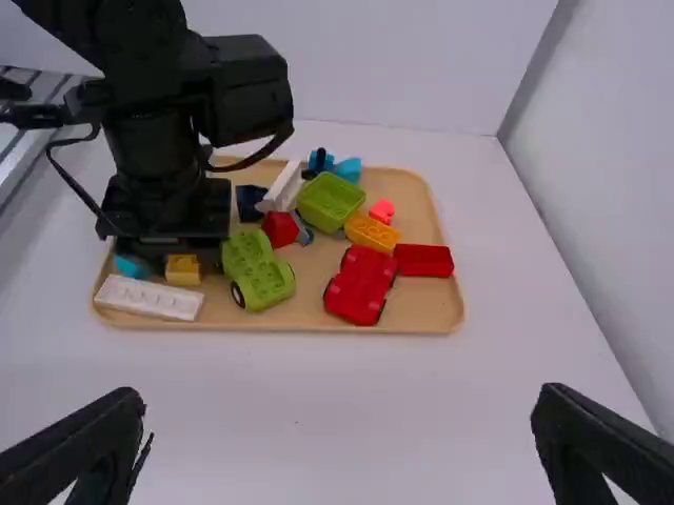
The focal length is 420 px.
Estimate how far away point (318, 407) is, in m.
0.37
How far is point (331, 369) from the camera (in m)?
0.39
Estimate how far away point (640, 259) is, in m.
0.45
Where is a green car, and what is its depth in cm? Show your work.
Location: (263, 278)
Edge pixels: (231, 278), (283, 260)
Size in pixels = √((283 - 231)² + (278 - 260)²) = 55 px
True size ≈ 5.6 cm
Distance = focal length · true size / size in pixels = 420 · 5.6 / 55 = 42.8 cm
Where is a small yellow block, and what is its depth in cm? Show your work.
Location: (181, 273)
Edge pixels: (165, 270), (199, 270)
Size in pixels = 199 - 165 = 34 px
True size ≈ 3.2 cm
Distance = focal length · true size / size in pixels = 420 · 3.2 / 34 = 39.5 cm
